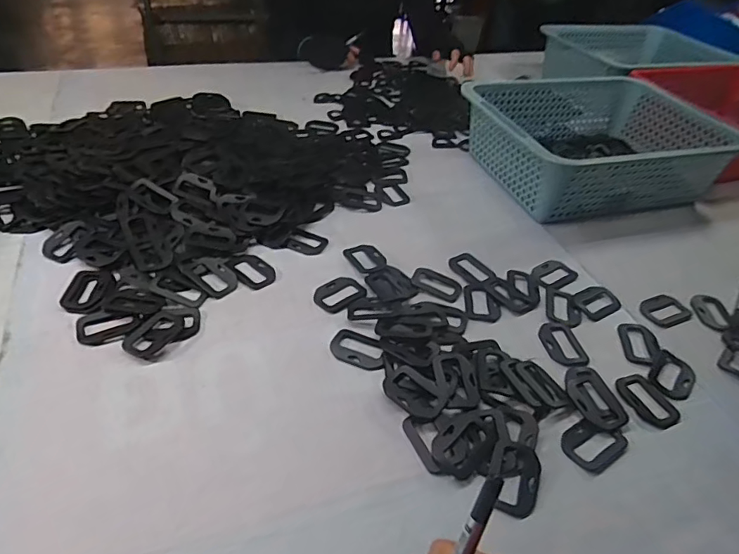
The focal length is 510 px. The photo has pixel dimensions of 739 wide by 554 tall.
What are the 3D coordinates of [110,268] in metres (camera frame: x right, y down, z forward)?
(-0.301, -0.010, 0.596)

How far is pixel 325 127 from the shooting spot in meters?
0.948

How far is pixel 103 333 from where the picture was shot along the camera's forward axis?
20.92 inches

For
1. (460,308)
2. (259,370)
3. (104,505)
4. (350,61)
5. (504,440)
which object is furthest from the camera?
(350,61)

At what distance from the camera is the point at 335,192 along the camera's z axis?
30.35 inches

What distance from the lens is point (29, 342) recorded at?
51.4 cm

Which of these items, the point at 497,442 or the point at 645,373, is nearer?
the point at 497,442

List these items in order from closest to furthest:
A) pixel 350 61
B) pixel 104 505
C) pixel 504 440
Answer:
pixel 104 505 → pixel 504 440 → pixel 350 61

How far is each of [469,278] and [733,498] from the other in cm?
34.2

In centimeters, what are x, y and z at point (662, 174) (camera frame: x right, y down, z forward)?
(43.9, -15.3, 77.2)

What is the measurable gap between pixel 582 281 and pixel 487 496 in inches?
18.45

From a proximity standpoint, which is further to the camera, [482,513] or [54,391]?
[54,391]

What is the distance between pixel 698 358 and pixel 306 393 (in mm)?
436

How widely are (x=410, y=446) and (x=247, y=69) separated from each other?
38.18 inches

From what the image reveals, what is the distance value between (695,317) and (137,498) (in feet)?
2.104

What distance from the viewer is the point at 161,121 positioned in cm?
84.8

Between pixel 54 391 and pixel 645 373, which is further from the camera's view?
pixel 645 373

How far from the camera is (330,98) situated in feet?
3.440

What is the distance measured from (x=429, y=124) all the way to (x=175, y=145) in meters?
0.467

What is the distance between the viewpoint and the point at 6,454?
0.424 meters

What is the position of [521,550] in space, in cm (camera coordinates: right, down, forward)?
(12.0, 21.7, 40.8)

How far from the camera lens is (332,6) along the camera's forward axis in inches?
53.26

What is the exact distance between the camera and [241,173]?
73.4 cm
